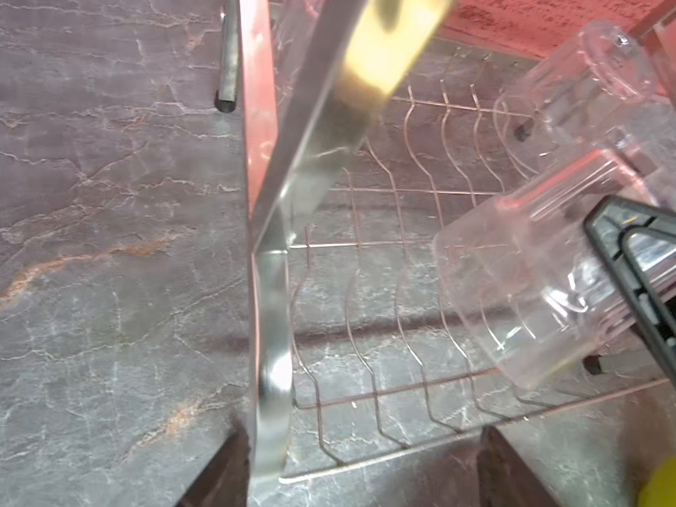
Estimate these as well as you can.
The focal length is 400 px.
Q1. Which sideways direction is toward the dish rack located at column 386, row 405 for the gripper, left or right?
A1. Right

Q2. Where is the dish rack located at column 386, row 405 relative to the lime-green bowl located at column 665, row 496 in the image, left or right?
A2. Left

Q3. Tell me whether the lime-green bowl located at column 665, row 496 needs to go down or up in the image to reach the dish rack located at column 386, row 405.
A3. Up

